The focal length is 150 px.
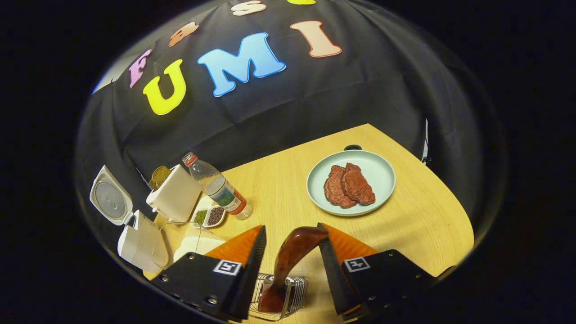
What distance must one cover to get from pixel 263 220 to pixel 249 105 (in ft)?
1.607

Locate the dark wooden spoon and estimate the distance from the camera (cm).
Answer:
[290, 256], 9.6 cm

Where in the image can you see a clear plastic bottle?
(218, 186)

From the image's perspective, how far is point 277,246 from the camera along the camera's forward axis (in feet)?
0.788

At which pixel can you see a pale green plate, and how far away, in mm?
(378, 171), 281 mm

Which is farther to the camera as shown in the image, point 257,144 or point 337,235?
point 257,144

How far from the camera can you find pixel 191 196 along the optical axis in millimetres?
458

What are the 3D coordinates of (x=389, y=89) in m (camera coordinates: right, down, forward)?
(0.459, -0.389, 0.460)

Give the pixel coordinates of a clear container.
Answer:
[184,243]

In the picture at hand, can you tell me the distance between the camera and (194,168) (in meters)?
0.244

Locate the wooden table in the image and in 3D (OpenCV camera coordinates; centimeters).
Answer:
(279,180), at (-3.1, 5.2, 41.3)

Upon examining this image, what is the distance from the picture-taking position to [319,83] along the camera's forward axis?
491 mm

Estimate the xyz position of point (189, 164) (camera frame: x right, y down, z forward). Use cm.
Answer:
(-19.8, 0.2, 23.6)

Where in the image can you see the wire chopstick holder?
(279, 294)

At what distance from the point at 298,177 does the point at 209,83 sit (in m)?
0.578

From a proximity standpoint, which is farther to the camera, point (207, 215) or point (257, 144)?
point (257, 144)

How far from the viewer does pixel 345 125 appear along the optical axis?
0.594 metres

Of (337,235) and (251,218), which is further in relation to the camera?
(251,218)

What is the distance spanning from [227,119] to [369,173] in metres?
0.579

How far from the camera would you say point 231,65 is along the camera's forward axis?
0.430m

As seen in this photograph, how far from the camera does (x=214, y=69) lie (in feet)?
1.404

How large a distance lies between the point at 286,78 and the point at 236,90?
0.213 metres

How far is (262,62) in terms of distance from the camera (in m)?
0.438
